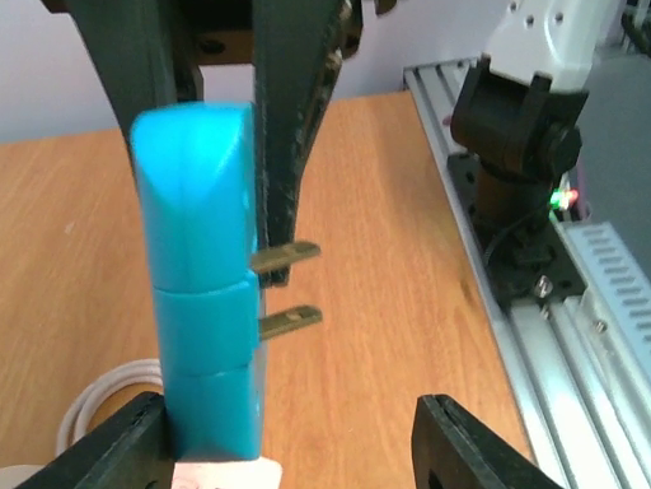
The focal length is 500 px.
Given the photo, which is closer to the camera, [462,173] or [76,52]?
[462,173]

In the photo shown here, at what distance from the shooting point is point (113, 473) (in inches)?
2.53

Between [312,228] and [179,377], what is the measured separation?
0.42 m

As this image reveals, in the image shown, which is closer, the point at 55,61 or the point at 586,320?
the point at 586,320

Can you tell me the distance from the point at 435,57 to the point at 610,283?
16.04 inches

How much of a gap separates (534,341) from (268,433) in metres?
0.21

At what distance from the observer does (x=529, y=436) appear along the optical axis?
340mm

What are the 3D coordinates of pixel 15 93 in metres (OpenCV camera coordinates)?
(-0.433, -0.211, 0.663)

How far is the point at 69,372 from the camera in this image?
15.90 inches

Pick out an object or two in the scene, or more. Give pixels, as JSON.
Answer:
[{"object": "white cord", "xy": [94, 404]}]

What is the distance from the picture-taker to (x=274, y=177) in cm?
10.2

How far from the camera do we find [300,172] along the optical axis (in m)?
0.10

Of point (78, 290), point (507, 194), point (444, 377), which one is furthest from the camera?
point (78, 290)

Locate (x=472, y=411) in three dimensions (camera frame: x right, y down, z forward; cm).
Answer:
(10.2, 11.7, 35.5)

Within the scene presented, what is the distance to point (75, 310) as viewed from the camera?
45.1 cm

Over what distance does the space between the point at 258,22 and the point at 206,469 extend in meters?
0.22

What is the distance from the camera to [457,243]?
0.47 metres

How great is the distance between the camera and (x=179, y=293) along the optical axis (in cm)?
7.3
